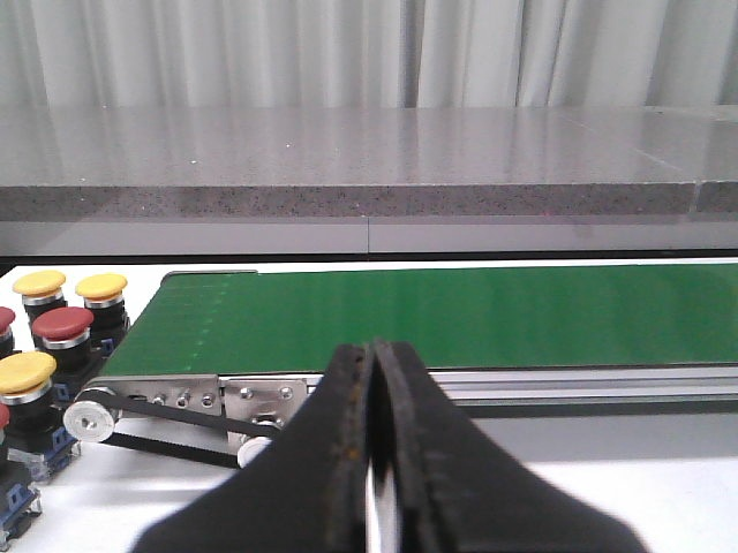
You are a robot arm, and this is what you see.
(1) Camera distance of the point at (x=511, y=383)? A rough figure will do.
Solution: Approx. 14 in.
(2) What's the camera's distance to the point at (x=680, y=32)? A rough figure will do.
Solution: Approx. 48 in.
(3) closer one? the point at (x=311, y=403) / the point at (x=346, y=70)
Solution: The point at (x=311, y=403).
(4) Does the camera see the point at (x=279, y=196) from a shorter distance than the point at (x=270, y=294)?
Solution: No.
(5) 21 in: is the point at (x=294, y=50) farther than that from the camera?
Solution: Yes.
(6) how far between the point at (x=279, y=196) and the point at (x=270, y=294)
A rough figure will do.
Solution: Approx. 9 in.
